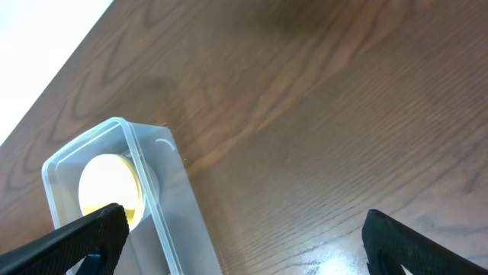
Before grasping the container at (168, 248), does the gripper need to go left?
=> Yes
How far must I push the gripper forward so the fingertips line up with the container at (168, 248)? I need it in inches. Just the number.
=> 4.9
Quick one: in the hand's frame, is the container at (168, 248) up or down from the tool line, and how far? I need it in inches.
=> down 6.1
